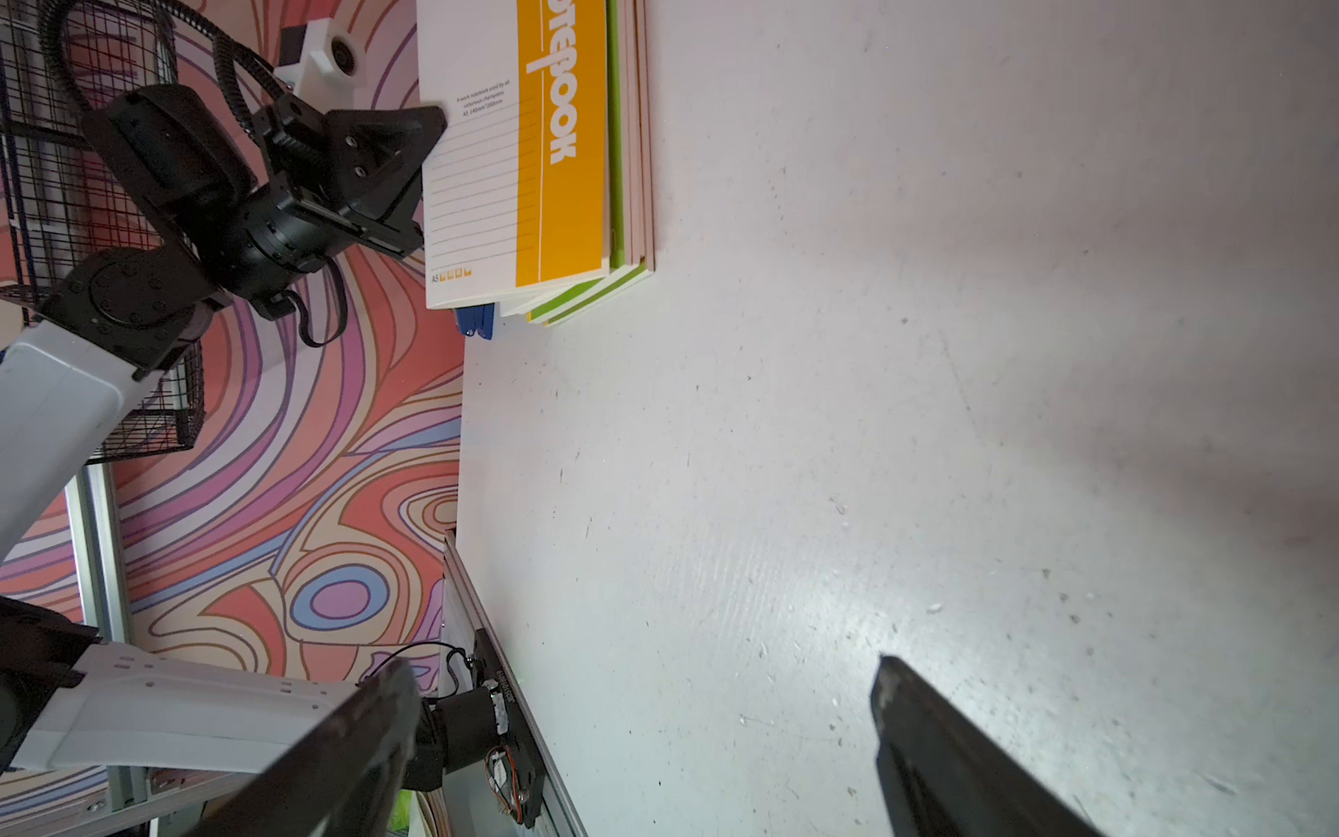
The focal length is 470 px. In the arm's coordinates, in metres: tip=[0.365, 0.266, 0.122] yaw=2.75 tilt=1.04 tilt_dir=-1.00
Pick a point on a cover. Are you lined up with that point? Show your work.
Cover: pixel (522, 144)
Where the gripper would land if lowered straight down: (917, 591)
Offset right in the picture: about -0.202 m
Offset up in the picture: about 0.222 m
Picture right, in the arm's axes = (cos(yaw), sin(yaw)) = (cos(2.75), sin(2.75)) = (-0.924, 0.382)
Picture up, in the arm's axes = (-sin(yaw), cos(yaw)) = (-0.382, -0.924)
Move = offset right * picture right + offset up * picture up = -0.202 * (-0.924, 0.382) + 0.222 * (-0.382, -0.924) = (0.102, -0.282) m
Target = tip + move = (0.365, 0.266) + (0.102, -0.282) = (0.467, -0.016) m
Length of the move = sqrt(0.102^2 + (-0.282)^2) = 0.300 m
Lined up (within 0.02 m)? 0.300 >= 0.02, so no
